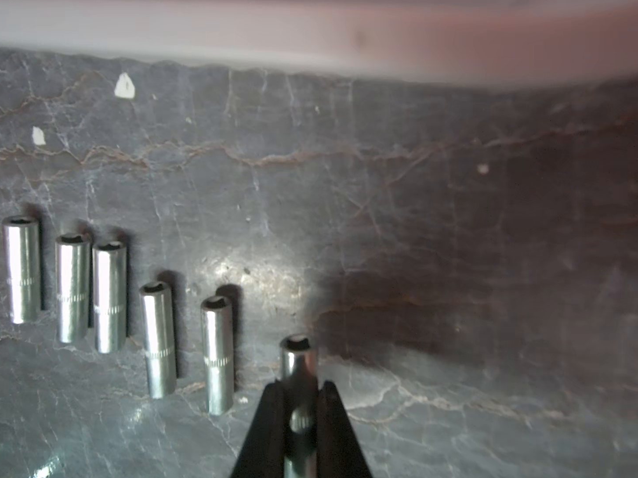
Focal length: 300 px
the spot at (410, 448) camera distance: 0.123 m.
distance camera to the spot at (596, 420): 0.107 m.
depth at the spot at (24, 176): 0.121 m.
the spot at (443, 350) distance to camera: 0.110 m.
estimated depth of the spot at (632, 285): 0.095 m.
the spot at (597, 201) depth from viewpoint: 0.091 m.
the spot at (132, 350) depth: 0.135 m.
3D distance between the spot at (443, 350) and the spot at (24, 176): 0.185 m.
